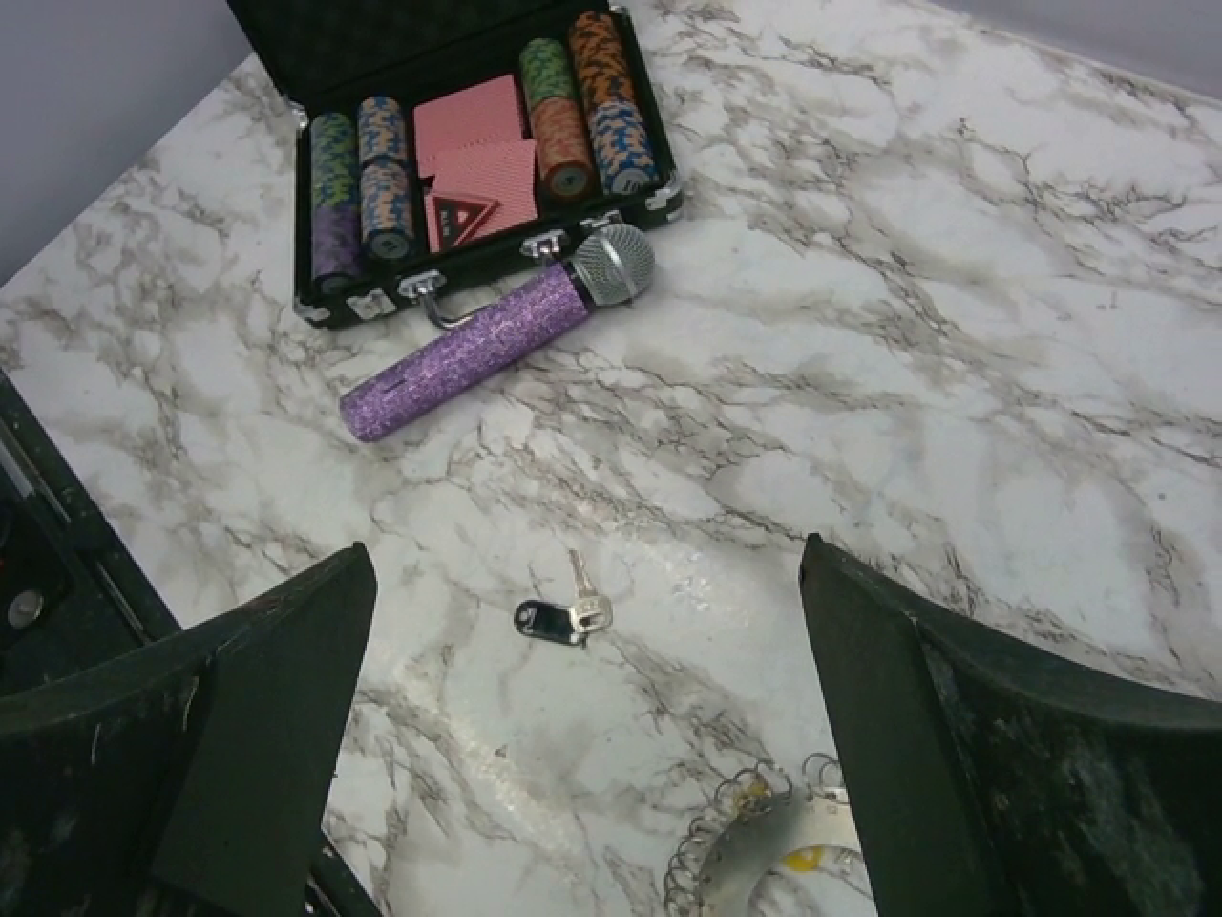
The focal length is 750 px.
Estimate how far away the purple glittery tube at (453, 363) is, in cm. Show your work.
True size ≈ 18.0 cm
Opposite edges: (351, 428), (576, 287)
Size in the image = √((576 − 351)² + (428 − 287)²) = 266 px
Depth = focal length × true size ÷ size in the image = 750 × 18.0 ÷ 266 = 50.8 cm
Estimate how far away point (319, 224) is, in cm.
57.0
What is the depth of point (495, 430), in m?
0.517
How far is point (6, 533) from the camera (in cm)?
57.8
